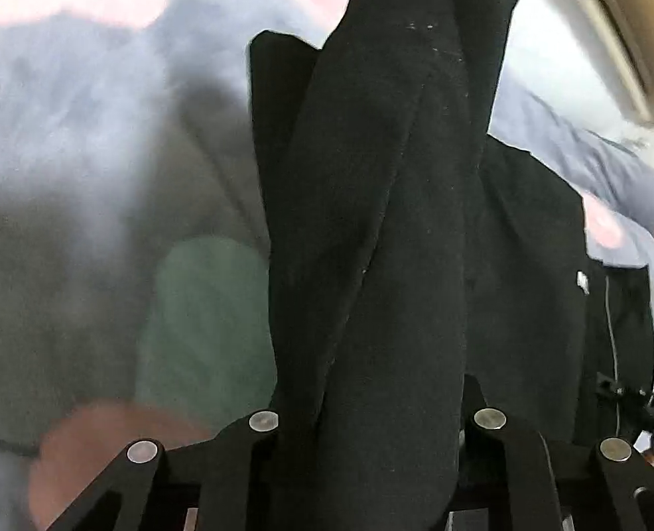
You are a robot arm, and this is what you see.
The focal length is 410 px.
[request] So how far away from us is the black garment @ [384, 246] in this picture, in centimetres? Answer in JSON.
[reply] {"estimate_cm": 9.5}
[request] So how far away from us is the spot at [64, 65] in this picture, in centimetres? Answer in JSON.
[reply] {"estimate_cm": 18.1}
[request] So how far away from us is the spot at [176, 315] in this picture, in centimetres? Answer in JSON.
[reply] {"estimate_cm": 18.9}
[request] So how far away from us is the spot at [535, 93] in this picture, in centimetres? Answer in JSON.
[reply] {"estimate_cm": 77.6}
[request] So how far away from us is the spot at [155, 5] in this picture, in centimetres? Answer in JSON.
[reply] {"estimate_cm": 23.1}
[request] So how far away from us is the spot at [625, 91] in this picture, in centimetres? Answer in JSON.
[reply] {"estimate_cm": 72.6}
[request] the spot at [524, 474] further from lens than the spot at [168, 350]
Answer in JSON.
[reply] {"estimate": false}
